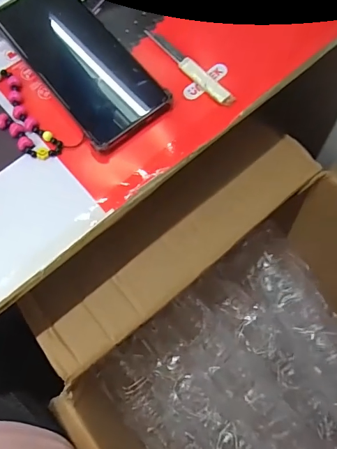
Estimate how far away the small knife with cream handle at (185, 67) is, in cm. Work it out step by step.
Endpoints: (145, 30), (231, 103)
Physical size: about 9.7 cm
Size in pixels = sqrt((231 - 145)^2 + (103 - 30)^2) = 113 px
Focal length: about 400 px
Distance from the camera = focal length * physical size / size in pixels = 400 * 9.7 / 113 = 34.3 cm
